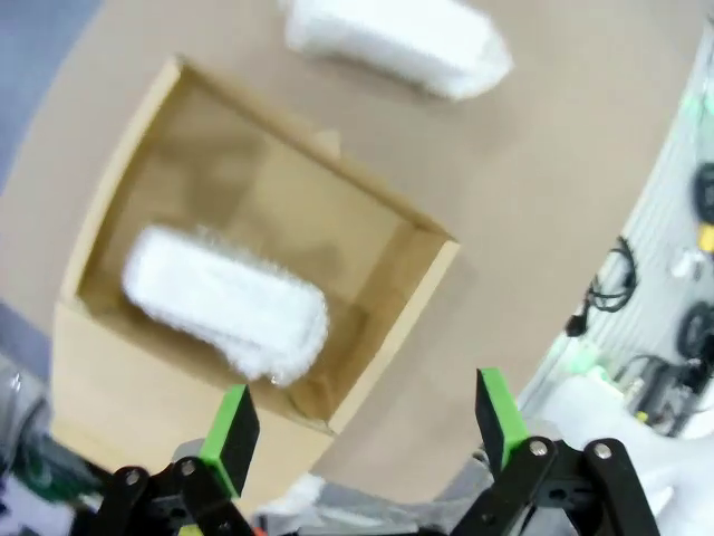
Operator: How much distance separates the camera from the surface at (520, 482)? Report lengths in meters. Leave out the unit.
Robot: 0.083
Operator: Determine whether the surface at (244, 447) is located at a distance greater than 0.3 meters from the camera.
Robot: no
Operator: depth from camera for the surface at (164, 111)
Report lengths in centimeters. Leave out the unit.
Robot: 24.4
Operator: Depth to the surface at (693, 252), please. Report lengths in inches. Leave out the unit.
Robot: 24.1
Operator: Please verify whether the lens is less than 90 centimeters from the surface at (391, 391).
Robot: yes
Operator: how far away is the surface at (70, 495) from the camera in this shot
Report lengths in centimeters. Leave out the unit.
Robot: 104.9
